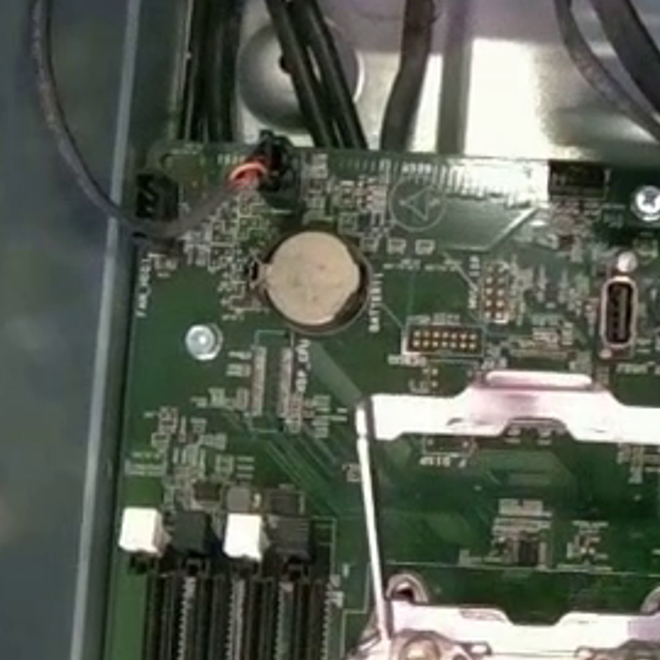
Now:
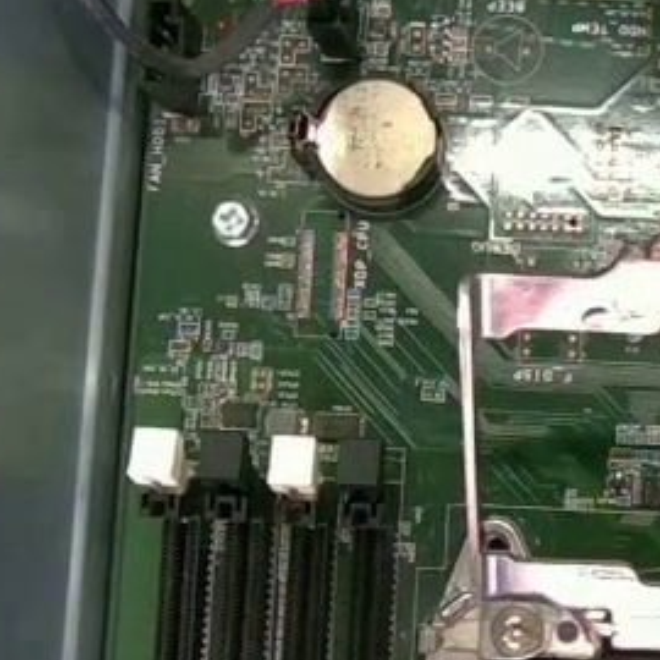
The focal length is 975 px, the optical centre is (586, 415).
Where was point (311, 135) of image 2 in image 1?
[261, 276]
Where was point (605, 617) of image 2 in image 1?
[486, 650]
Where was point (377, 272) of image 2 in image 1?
[314, 379]
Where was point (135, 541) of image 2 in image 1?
[125, 593]
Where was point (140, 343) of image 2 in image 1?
[130, 435]
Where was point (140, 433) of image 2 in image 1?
[128, 512]
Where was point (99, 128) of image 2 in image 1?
[97, 269]
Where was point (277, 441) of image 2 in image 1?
[231, 518]
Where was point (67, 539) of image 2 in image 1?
[73, 589]
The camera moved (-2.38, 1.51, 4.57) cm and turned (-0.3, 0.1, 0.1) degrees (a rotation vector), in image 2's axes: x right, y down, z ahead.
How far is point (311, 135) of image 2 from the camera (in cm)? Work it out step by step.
Same point in image 1: (261, 276)
Lens distortion: small
Without the rotation = (261, 276) rotated by (0.3, -0.1, -0.1) degrees = (259, 271)
Disparity in y = 271 - 135 = 136 px
Pixels from centre = 271 - 415 = -144 px
Depth = (focal length * move down - pixels from centre * move ahead) / disparity = (975 * 1.51 - (-144) * 4.57) / 136 = (1472.25 - (-658.08)) / 136 = 2130.33 / 136 = 15.7 cm
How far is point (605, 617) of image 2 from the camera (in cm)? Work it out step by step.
Same point in image 1: (486, 650)
Lens distortion: small
Without the rotation = (486, 650) rotated by (0.3, -0.1, -0.1) degrees = (485, 645)
Disparity in x = 485 - 605 = -120 px
Pixels from centre = 485 - 586 = -101 px
Depth = (focal length * move right - pixels from centre * move ahead) / disparity = (975 * (-2.38) - (-101) * 4.57) / (-120) = (-2320.5 - (-461.57)) / (-120) = -1858.93 / (-120) = 15.5 cm
